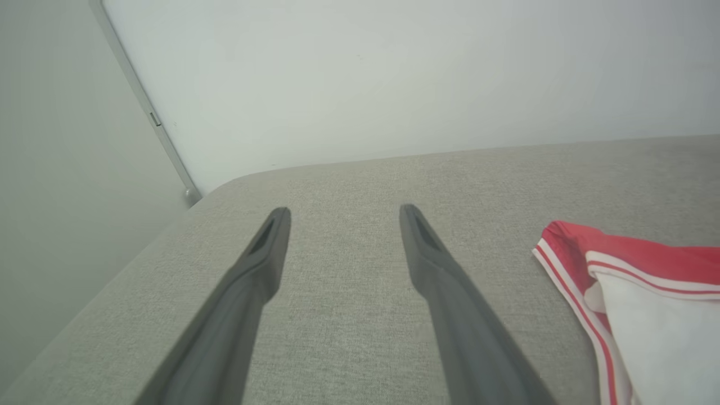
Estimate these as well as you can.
Query: Pick the nearer of the spot at pixel (571, 390) and the spot at pixel (196, 220).
Result: That would be the spot at pixel (571, 390).
Query: If I'm looking through this camera, how far away is the spot at pixel (165, 216)? I need it in millimetres.
Result: Somewhere near 746mm.
Query: farther from camera: the spot at pixel (657, 52) or the spot at pixel (214, 242)?
Result: I think the spot at pixel (657, 52).
